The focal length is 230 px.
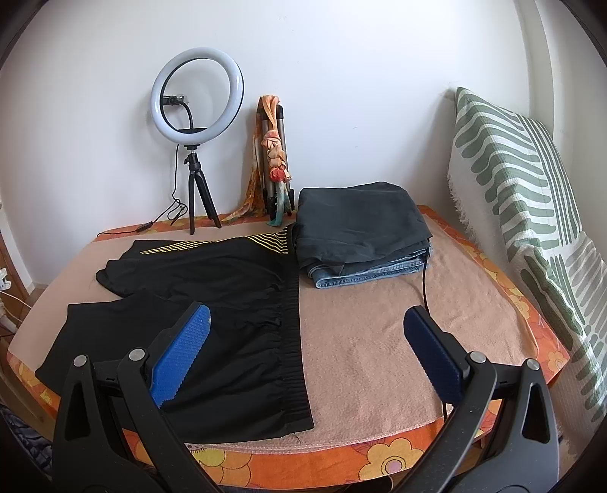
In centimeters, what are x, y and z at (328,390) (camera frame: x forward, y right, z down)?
(24.6, 3.1, 17.6)

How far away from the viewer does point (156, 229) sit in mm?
610

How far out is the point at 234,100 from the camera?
1.502 ft

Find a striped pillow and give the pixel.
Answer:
(524, 197)

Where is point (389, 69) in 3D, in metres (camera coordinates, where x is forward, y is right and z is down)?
(0.504, 0.250, -0.508)

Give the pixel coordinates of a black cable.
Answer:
(423, 281)

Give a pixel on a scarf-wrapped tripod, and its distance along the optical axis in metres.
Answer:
[273, 163], 0.553 metres

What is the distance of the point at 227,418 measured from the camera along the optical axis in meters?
0.20

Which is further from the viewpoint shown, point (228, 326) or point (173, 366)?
point (228, 326)

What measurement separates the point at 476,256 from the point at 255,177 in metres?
0.62

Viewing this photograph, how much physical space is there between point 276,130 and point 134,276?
1.560ft

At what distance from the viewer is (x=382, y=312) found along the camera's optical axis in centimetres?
35.3

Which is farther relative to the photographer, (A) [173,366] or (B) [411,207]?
(B) [411,207]

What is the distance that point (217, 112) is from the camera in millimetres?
552

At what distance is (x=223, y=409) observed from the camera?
0.21 meters

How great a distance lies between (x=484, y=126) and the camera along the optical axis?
44.2cm

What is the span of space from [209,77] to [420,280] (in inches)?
28.20

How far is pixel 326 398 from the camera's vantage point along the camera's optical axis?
0.24 meters

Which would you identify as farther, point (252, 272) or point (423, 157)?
point (423, 157)

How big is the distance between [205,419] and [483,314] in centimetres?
44.8
